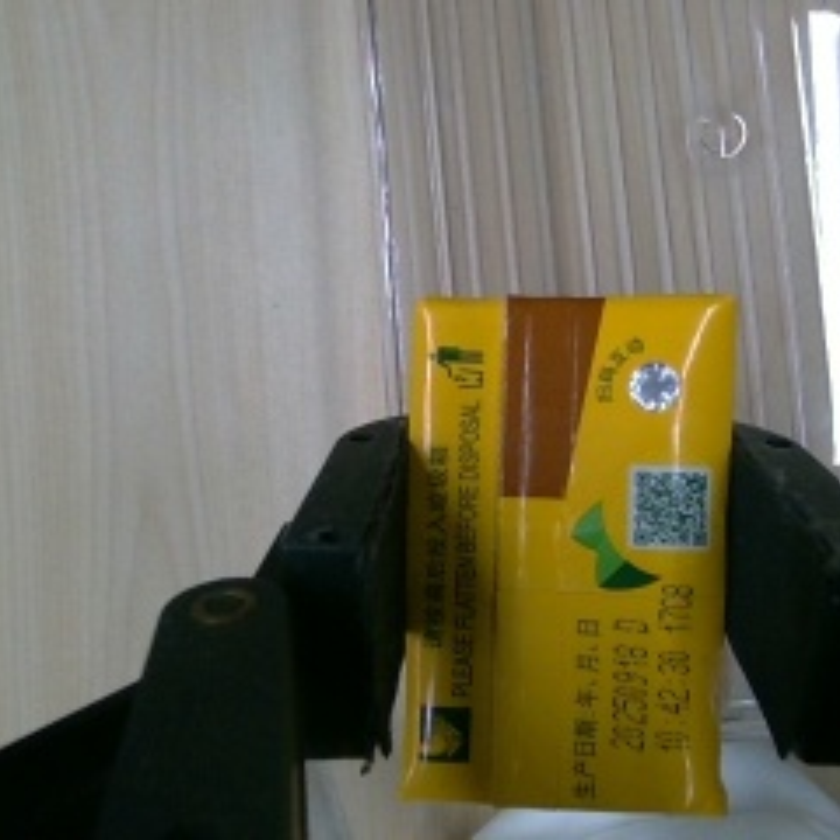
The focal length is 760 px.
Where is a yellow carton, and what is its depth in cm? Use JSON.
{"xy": [572, 400], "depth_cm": 8.0}
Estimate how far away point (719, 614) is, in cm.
8.1
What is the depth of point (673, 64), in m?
0.207
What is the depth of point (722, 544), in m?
0.082
